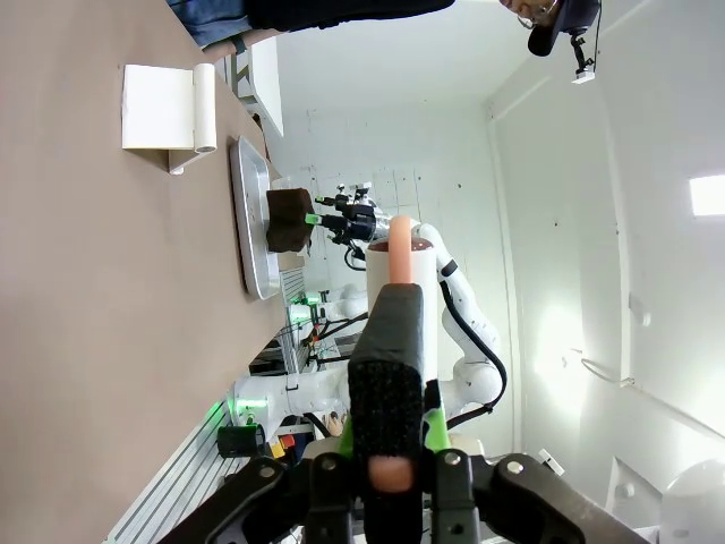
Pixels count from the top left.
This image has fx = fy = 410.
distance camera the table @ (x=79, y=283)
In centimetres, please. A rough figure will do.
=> approx. 28cm
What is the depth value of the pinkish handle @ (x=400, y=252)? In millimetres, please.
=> approx. 181mm
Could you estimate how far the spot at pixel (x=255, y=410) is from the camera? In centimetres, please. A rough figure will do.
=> approx. 104cm
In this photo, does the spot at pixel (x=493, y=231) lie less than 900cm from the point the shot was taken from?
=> yes
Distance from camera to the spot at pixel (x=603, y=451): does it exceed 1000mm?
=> yes
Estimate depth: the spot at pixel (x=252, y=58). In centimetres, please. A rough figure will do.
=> approx. 115cm
